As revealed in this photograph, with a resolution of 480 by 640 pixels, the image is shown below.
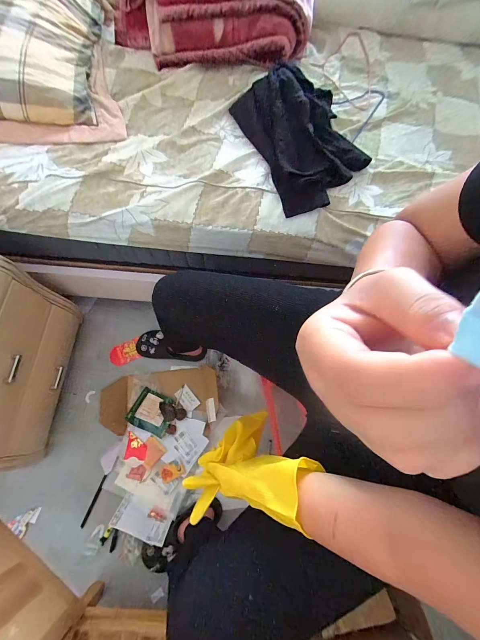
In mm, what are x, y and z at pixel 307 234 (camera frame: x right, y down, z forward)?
(162, -206, 640)

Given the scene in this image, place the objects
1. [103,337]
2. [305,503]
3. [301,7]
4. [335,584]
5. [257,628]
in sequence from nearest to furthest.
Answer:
[305,503] < [257,628] < [335,584] < [301,7] < [103,337]

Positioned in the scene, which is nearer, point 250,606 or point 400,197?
point 250,606

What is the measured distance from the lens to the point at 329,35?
2.696 feet

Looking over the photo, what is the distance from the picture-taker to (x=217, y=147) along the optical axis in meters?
0.69

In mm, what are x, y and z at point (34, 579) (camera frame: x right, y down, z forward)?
(-482, 608, 625)

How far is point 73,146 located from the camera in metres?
0.65

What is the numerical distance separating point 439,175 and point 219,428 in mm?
961

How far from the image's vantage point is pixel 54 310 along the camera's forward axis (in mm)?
854

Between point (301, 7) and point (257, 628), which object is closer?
point (257, 628)

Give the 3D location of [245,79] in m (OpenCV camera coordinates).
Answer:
(0.017, -0.696, 0.769)

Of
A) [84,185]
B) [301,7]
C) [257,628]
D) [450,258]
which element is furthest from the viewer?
[301,7]

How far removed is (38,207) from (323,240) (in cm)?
66.8

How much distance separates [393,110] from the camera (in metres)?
0.75

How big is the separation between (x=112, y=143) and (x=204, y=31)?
1.365ft

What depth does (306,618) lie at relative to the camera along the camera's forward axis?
48.3cm

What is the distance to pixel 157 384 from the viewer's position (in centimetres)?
95.1

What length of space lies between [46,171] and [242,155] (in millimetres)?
475

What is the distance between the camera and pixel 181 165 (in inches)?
26.36

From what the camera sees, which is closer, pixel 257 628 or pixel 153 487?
pixel 257 628

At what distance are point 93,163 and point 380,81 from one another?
33.55 inches

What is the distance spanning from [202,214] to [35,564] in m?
0.94

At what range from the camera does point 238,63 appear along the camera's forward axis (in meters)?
0.77
